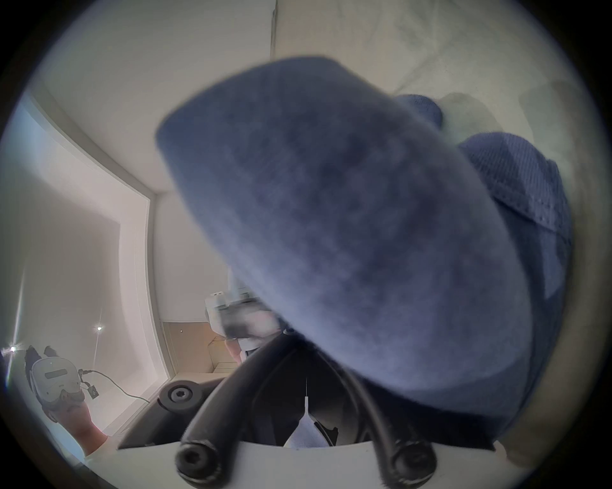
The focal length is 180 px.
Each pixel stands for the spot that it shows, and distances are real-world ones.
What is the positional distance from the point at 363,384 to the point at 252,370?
0.043m

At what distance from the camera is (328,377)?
6.8 cm

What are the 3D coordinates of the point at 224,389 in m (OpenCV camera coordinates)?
(-0.029, 0.051, 0.047)

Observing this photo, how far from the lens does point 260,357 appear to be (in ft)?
0.219

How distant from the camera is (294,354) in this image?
7.6 cm

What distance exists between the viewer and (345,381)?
0.058m

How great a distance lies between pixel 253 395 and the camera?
0.156 ft

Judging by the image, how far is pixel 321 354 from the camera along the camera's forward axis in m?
0.076

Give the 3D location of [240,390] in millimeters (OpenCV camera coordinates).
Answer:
(-23, 51, 47)

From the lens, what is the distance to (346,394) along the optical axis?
5.5cm

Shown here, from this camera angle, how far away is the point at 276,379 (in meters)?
0.060

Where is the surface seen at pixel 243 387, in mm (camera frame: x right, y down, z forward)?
(-23, 51, 49)

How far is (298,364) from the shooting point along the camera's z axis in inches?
2.84
